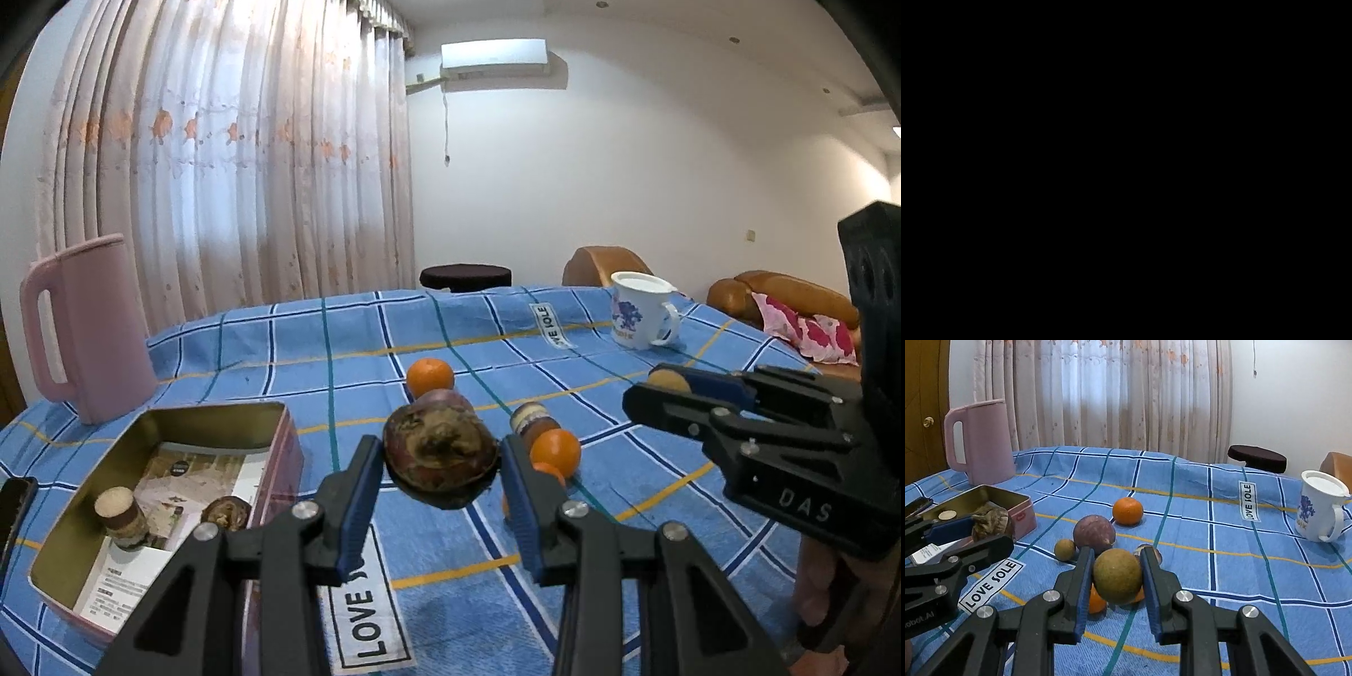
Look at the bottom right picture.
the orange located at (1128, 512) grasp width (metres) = 0.047
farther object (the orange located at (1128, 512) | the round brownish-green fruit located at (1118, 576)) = orange
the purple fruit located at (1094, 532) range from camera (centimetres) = 24.7
